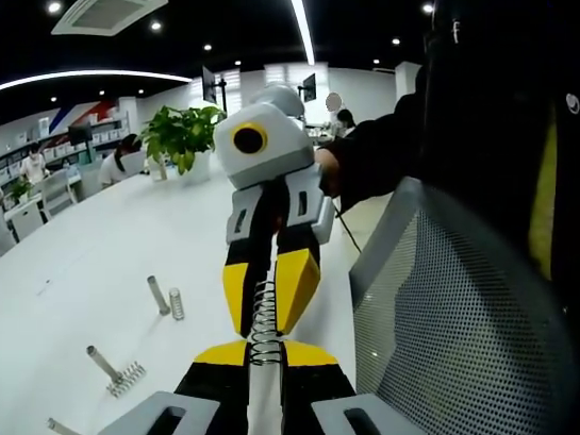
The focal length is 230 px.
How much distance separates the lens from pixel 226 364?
71 mm

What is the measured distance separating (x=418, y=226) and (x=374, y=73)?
5436 mm

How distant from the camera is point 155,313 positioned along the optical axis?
0.240 meters

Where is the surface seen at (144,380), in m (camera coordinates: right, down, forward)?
(-0.148, 0.166, 0.150)

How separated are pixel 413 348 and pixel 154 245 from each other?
0.467m

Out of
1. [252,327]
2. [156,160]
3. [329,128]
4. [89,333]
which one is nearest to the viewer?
[252,327]

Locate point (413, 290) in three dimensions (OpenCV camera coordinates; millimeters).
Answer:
(129, 72, 199)

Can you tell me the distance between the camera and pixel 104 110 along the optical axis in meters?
3.870

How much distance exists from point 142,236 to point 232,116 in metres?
0.418

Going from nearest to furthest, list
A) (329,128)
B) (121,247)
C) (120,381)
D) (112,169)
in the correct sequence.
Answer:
(120,381)
(121,247)
(112,169)
(329,128)

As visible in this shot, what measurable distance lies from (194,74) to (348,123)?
445.6 centimetres

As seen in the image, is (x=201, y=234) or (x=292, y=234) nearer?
(x=292, y=234)

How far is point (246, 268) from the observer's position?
13.8cm

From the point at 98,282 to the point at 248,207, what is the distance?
341 mm

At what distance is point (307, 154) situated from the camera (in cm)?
18.0

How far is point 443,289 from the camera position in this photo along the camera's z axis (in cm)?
16.1

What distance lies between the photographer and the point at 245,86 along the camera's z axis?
188.29 inches

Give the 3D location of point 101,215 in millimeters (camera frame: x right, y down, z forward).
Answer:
(-644, -24, 578)

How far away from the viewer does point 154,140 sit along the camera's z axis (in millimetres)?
714

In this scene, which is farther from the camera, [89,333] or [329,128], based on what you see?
[329,128]

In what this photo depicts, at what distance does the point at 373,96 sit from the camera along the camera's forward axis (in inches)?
170.01

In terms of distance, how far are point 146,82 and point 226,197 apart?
6.506 m
